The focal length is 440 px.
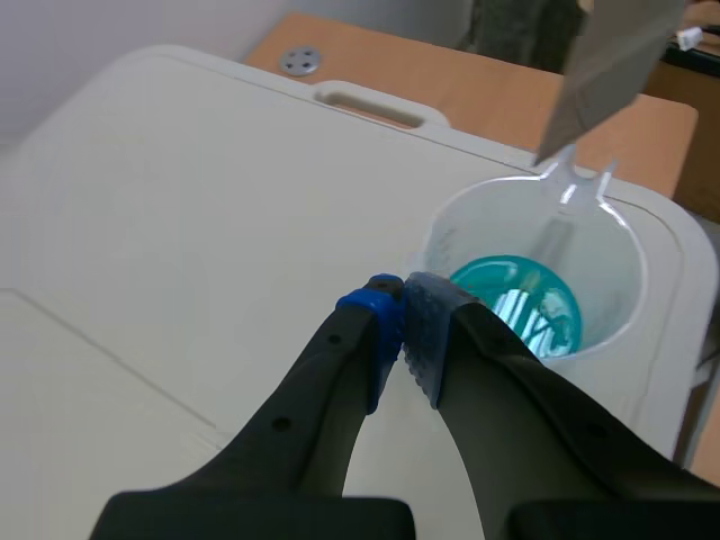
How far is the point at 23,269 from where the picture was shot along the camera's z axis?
13.22 inches

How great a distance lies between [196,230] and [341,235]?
113 millimetres

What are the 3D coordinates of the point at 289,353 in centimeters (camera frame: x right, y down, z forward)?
(-4.7, 4.8, 27.9)

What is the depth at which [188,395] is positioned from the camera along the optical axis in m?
0.27

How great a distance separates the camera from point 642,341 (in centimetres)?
25.7

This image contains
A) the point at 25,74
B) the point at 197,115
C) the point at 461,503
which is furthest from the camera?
the point at 25,74

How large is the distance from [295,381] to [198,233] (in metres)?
0.29

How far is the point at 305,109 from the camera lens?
0.39m

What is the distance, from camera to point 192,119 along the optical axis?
39.7 centimetres

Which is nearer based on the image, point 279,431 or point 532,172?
point 279,431

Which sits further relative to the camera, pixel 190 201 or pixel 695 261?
pixel 190 201

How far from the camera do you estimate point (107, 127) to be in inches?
15.93

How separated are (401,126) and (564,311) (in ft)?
0.71

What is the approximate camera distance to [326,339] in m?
0.09

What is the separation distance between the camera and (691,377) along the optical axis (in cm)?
24.5

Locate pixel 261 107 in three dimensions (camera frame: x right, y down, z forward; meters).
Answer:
(-0.092, -0.153, 0.395)

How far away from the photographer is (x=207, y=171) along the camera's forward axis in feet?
1.19

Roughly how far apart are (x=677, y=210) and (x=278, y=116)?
0.32 m

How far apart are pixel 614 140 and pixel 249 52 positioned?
0.62 meters

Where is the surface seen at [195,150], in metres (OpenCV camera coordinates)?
(-0.145, -0.110, 0.378)

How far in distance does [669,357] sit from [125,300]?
351mm

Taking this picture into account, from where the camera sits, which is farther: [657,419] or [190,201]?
[190,201]

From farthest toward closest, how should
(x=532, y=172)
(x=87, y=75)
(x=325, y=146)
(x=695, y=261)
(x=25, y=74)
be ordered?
(x=87, y=75), (x=25, y=74), (x=325, y=146), (x=532, y=172), (x=695, y=261)
